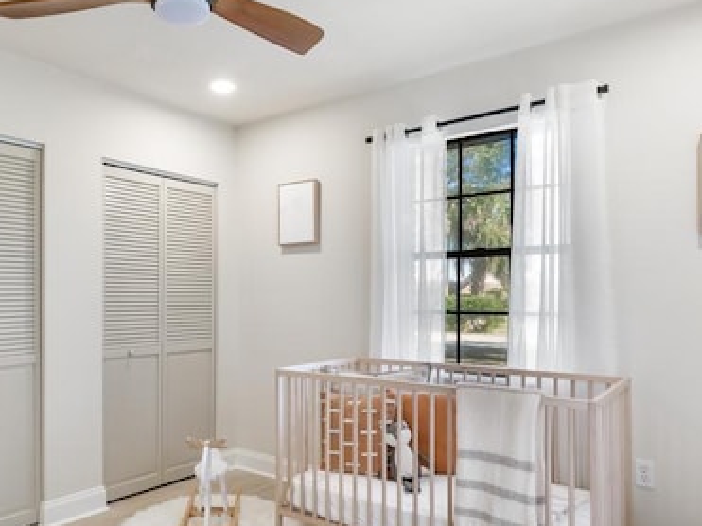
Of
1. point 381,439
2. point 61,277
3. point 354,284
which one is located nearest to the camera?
point 381,439

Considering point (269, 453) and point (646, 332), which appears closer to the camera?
point (646, 332)

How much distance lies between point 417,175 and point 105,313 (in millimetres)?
1900

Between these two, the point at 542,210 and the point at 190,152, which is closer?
the point at 542,210

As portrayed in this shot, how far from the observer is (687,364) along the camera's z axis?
255 centimetres

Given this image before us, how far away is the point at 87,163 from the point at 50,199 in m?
0.32

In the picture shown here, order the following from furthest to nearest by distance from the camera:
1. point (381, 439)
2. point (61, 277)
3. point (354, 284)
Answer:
point (354, 284) → point (61, 277) → point (381, 439)

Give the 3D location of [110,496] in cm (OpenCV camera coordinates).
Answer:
(-139, 135, 316)

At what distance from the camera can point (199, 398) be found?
12.5ft

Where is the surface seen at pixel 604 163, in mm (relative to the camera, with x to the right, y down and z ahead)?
(1086, -419, 2752)

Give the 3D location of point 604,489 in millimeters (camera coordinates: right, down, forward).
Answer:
(857, 778, 2057)

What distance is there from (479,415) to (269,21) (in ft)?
4.99

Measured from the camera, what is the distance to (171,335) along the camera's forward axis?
3.62 m

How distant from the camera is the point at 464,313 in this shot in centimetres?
318

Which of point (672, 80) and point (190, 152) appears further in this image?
point (190, 152)

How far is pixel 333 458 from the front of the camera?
2.67 meters

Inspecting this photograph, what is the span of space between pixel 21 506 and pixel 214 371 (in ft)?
4.82

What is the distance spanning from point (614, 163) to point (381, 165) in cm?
115

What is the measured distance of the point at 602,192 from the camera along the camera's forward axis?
8.96 feet

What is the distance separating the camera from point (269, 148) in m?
3.97

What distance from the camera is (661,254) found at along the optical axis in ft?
8.62

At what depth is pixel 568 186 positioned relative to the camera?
2.79 meters

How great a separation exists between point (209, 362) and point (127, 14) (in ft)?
7.25
